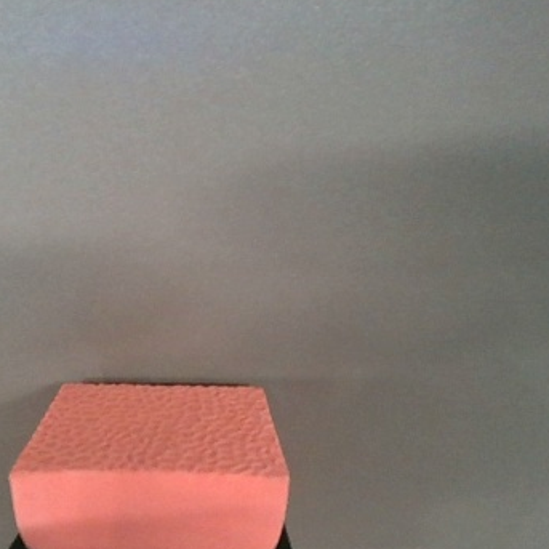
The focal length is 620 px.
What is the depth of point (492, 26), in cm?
15.7
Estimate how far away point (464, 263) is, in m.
0.179
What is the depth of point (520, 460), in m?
0.204
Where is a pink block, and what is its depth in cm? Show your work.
Pixel: (151, 488)
Edges: (31, 548), (272, 548)
Size in pixels = 272 - 31 = 241 px
Actual size ≈ 5.4 cm
Distance from the camera = focal length * actual size / size in pixels = 620 * 5.4 / 241 = 13.9 cm
